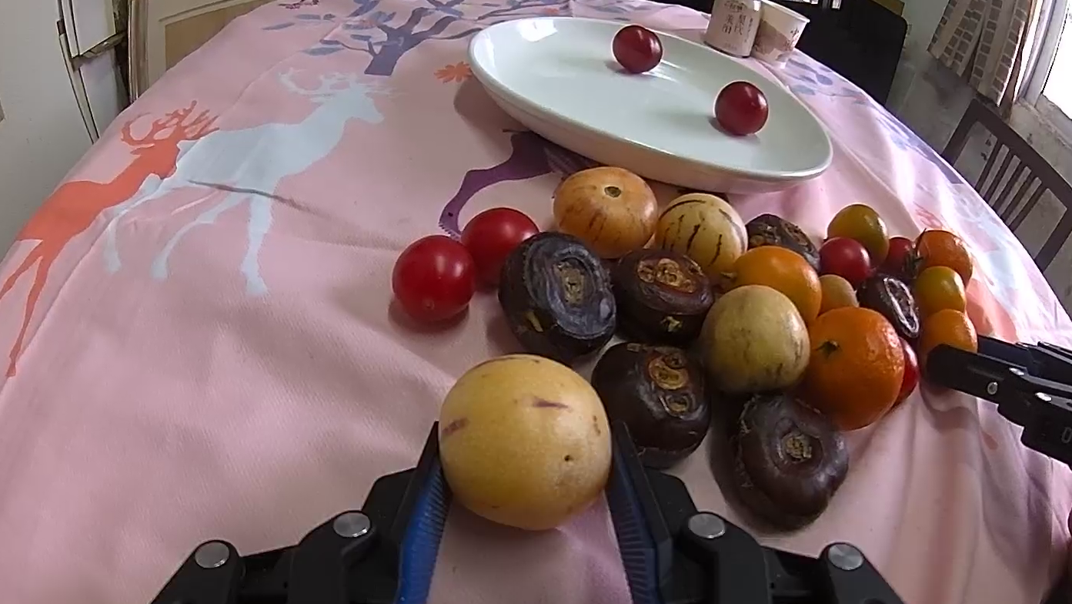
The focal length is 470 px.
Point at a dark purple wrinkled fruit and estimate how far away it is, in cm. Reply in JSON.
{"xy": [557, 300], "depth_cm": 14.5}
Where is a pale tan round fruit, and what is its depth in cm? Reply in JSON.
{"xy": [523, 425], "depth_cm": 9.3}
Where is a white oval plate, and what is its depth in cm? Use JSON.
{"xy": [553, 71], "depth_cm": 32.0}
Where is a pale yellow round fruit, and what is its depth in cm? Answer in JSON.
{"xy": [698, 223], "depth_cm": 17.7}
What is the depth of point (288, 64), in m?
0.308
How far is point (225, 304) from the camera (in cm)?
14.6
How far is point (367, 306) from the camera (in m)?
0.161
